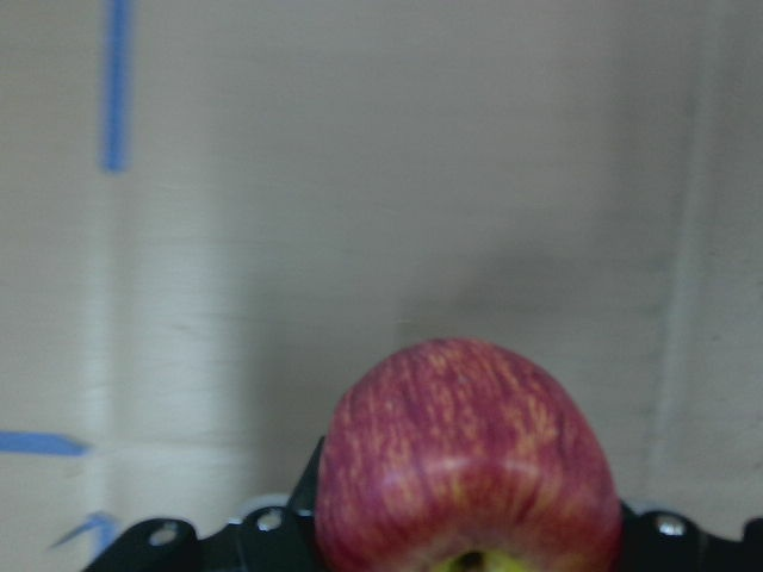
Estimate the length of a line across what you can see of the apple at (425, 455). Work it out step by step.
Physical size ≈ 5.8 cm
Edges: (321, 455), (603, 455)
Size in pixels = 603 - 321 = 282 px
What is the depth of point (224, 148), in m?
0.231
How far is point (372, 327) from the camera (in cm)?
24.2
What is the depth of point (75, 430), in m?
0.254
